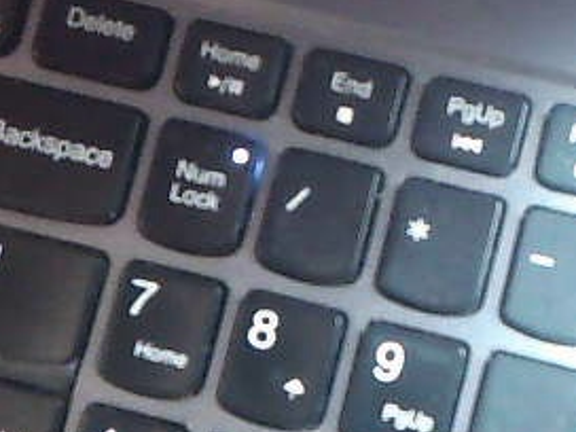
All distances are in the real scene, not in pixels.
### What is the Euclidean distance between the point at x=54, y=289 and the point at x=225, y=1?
1.7 inches

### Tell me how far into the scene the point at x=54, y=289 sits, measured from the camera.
5.0 inches

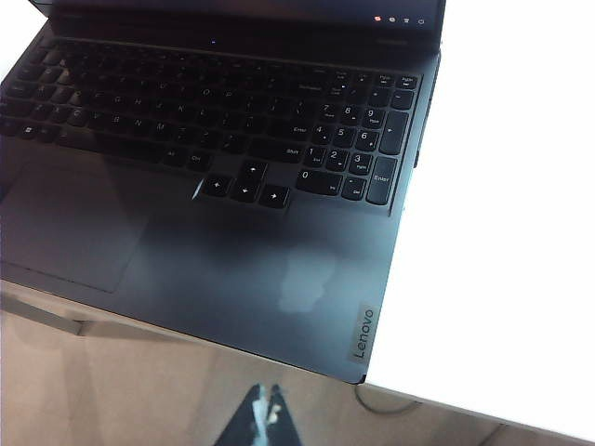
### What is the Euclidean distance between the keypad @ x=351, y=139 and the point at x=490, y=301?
5.2 inches

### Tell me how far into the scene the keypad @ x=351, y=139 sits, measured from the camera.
11.3 inches

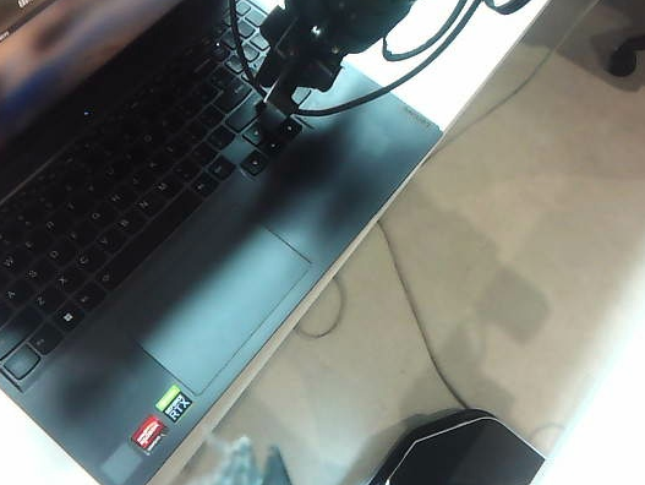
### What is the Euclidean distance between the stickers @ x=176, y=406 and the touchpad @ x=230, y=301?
3.0 inches

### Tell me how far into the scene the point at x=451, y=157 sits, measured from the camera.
52.8 inches

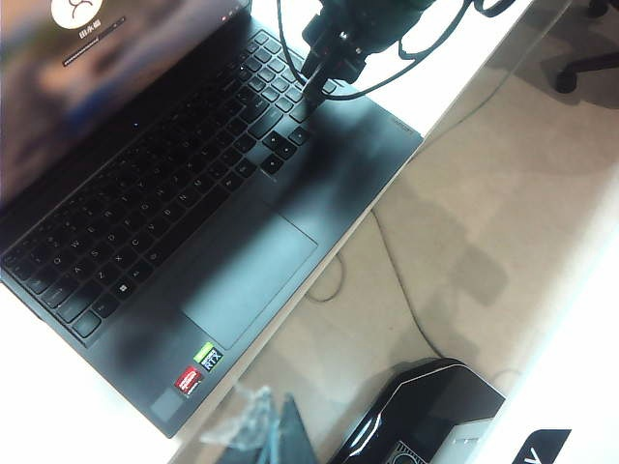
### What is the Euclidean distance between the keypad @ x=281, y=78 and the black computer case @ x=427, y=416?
31.8 inches

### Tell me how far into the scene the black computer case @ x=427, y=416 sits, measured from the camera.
38.1 inches

